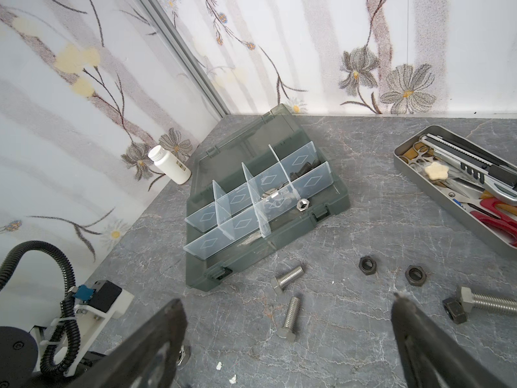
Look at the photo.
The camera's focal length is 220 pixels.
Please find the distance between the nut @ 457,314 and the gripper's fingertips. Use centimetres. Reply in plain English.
I'd put it at 24cm.
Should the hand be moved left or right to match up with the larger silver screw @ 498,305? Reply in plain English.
Pretty sure it's right.
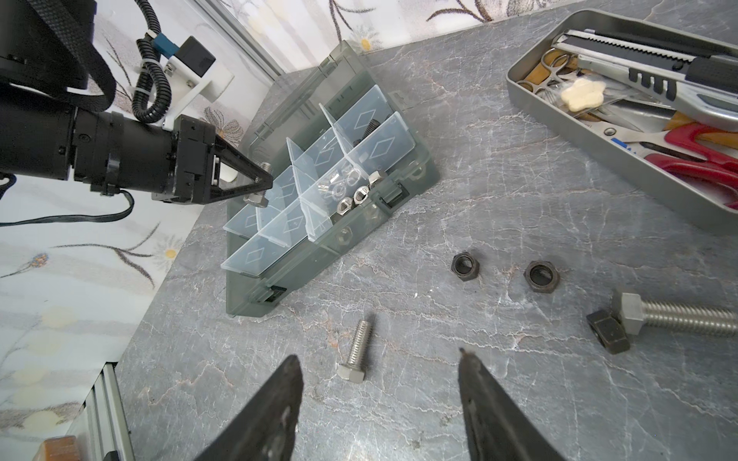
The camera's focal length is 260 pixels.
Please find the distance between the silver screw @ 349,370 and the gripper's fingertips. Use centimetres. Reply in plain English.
I'd put it at 16cm.
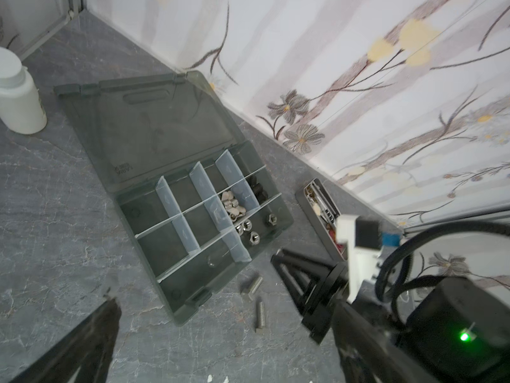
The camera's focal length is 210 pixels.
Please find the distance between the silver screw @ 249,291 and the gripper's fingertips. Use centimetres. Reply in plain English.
I'd put it at 32cm.
